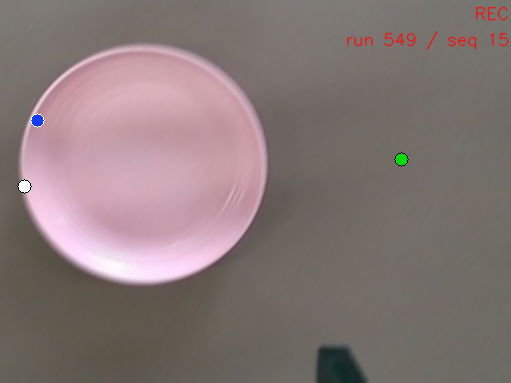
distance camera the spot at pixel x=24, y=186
About 489 mm.
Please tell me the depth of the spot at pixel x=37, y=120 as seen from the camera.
About 485 mm.
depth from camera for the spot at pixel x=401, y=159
About 550 mm.
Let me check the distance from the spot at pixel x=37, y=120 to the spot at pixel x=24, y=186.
About 55 mm.
